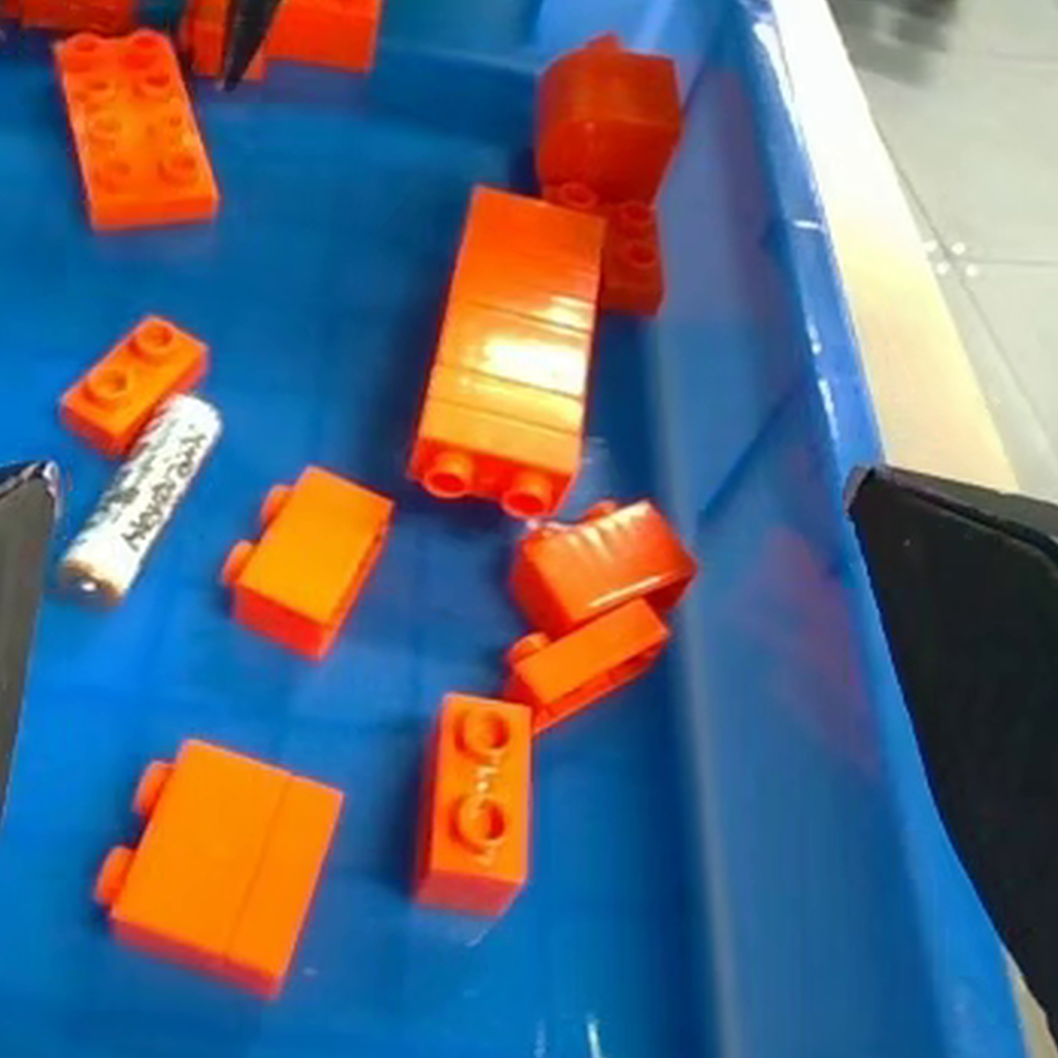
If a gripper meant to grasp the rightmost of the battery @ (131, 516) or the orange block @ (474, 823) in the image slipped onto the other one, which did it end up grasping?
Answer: the battery
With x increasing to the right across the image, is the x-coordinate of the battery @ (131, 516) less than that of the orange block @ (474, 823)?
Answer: yes
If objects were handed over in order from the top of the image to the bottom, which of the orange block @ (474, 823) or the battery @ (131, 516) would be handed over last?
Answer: the orange block
